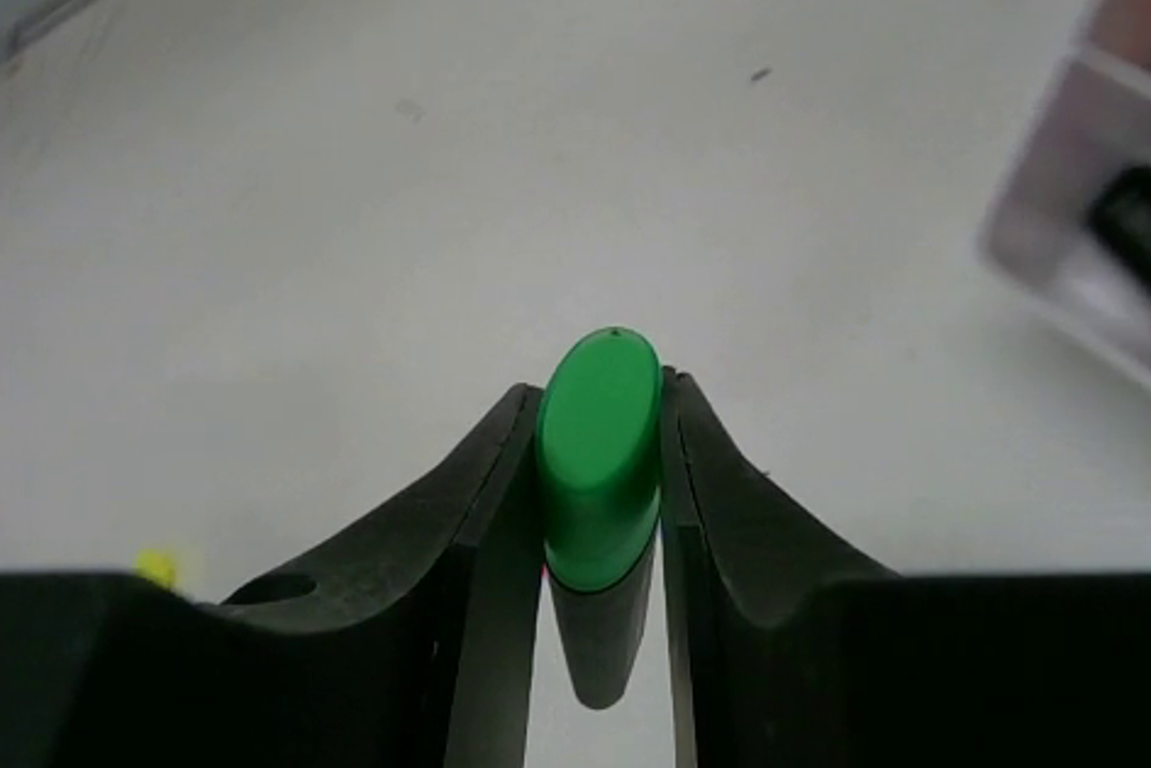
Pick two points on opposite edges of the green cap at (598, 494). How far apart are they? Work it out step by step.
True size ≈ 3.6 cm
Opposite edges: (598, 332), (598, 588)
Apparent size = 588 - 332 = 256 px
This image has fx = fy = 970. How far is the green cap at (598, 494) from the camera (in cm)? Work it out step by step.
Distance from the camera = focal length · true size / apparent size = 970 · 3.6 / 256 = 13.6 cm
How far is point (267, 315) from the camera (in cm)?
49.9
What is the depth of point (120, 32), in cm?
63.2
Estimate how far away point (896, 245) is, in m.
0.30
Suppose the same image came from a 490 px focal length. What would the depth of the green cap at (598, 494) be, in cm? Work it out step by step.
Distance from the camera = focal length · true size / apparent size = 490 · 3.6 / 256 = 6.9 cm
